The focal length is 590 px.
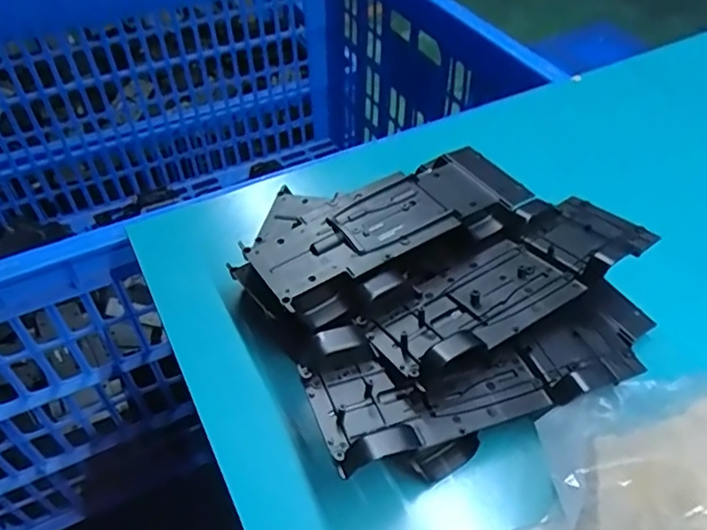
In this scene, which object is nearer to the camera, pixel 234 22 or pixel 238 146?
pixel 234 22

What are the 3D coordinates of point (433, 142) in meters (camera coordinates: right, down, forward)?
(0.078, -0.119, 0.573)

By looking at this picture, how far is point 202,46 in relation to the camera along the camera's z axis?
1.012 meters

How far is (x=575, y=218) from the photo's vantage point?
0.404 metres

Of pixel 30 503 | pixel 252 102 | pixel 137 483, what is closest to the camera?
pixel 30 503

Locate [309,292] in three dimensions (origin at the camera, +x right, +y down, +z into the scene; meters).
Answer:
(-0.026, 0.017, 0.354)

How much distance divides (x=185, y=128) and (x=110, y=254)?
2.102 ft

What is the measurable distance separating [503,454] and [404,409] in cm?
7.5

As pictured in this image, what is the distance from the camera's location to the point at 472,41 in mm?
706

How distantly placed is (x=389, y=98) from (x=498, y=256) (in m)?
0.620

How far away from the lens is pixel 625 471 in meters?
0.291

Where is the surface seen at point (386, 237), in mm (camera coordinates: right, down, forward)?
(21, -18, 376)

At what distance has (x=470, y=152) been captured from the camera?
0.440 meters

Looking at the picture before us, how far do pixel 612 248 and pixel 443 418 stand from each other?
6.02 inches

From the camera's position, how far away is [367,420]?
31.7 cm

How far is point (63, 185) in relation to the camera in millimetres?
1073

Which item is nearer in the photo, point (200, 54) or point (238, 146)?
point (200, 54)

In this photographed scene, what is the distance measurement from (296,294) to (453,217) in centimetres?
11.6

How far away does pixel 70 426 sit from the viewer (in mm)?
625

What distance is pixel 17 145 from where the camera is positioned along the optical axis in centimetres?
97.7

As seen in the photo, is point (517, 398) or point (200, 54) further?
point (200, 54)

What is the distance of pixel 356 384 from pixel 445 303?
3.01 inches

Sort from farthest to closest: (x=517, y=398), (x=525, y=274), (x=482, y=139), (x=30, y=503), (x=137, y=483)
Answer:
(x=137, y=483) > (x=30, y=503) > (x=482, y=139) > (x=525, y=274) > (x=517, y=398)
